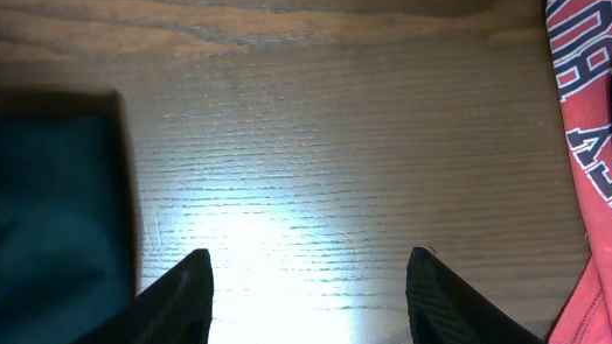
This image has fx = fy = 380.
forward reach from the gripper tips to the red garment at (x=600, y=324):
10.1 cm
Wrist camera up/down from the gripper axis toward the red garment:
down
the red garment sideways correction:
right: 18.8 cm
